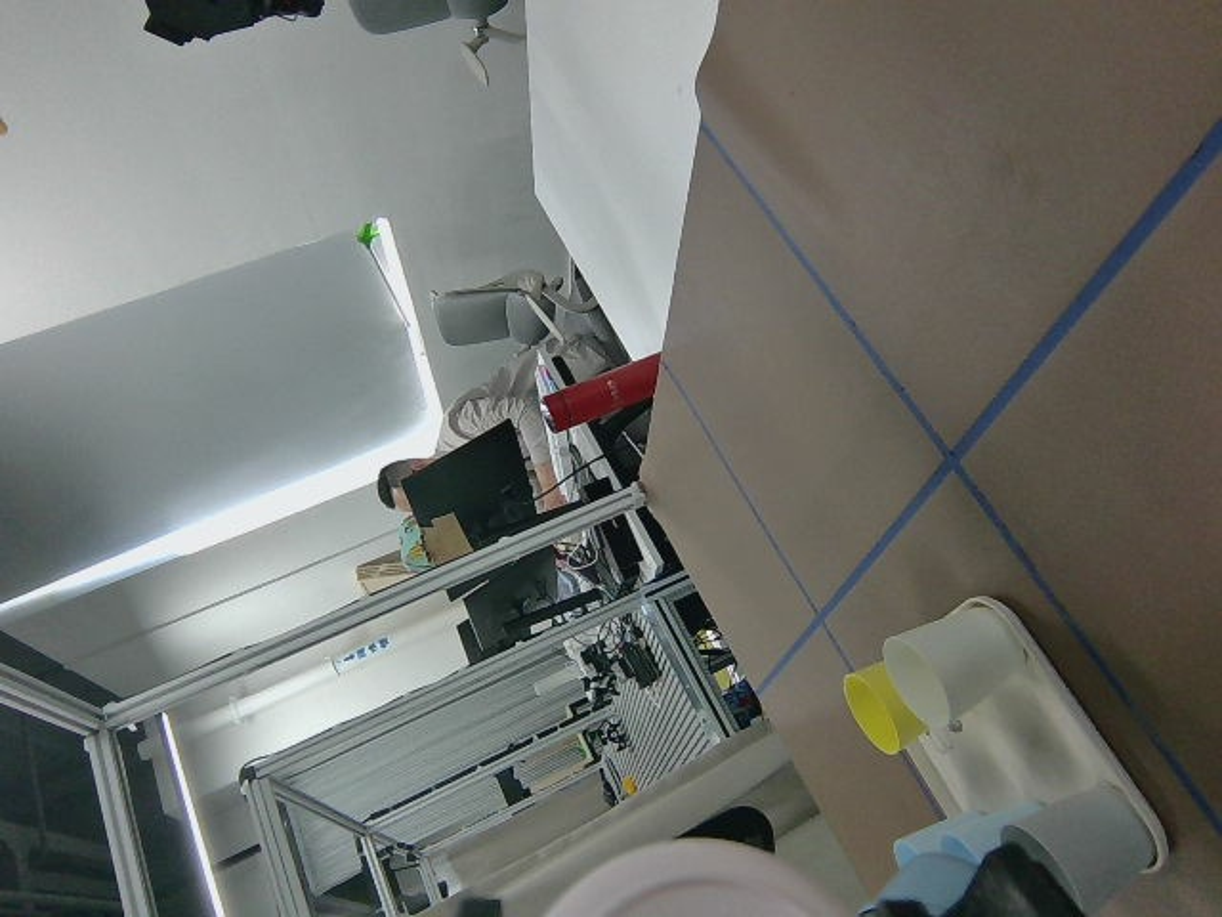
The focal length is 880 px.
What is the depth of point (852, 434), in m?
0.801
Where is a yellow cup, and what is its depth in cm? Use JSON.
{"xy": [881, 711], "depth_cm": 78.5}
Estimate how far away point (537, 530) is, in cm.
146.4
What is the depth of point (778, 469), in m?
0.978
